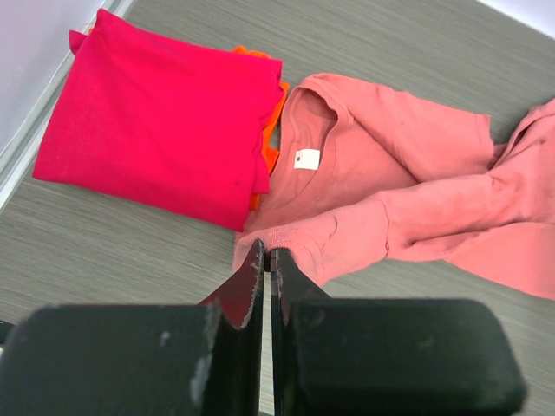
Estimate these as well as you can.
Q: Find a white neck label and give the pixel. Not visible? Then just say 'skip'.
A: (x=308, y=158)
Q: What's the range from the camera to the folded crimson-red t-shirt located at (x=160, y=117), in millimetres? Not visible? Then just say 'skip'.
A: 358 millimeters
